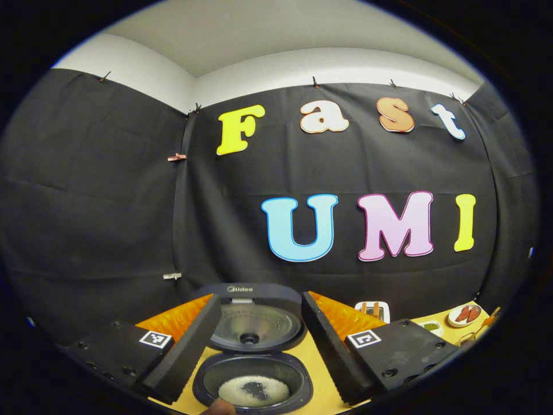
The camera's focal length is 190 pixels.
Input: Range to the spot at pixel (385, 103)? Roughly is fine.
Output: 70 centimetres
Input: Please report the distance between the lens and the spot at pixel (322, 165). Roughly is fine.
Output: 78 centimetres
Input: Estimate the distance that separates the spot at pixel (322, 165) and the spot at pixel (366, 213). Roughly is fine.
Output: 30 centimetres
Input: Tell me by how much the spot at pixel (311, 83) is farther from the camera than the spot at pixel (252, 265). Roughly is fine.
Output: 12 centimetres
Input: Would the spot at pixel (366, 213) be farther from the viewpoint than the spot at pixel (300, 164)? (Y/N)
Output: N
Input: Estimate how far the spot at pixel (311, 83) lies from the spot at pixel (300, 164) in the physical scene. Roughly is fine.
Output: 69 centimetres
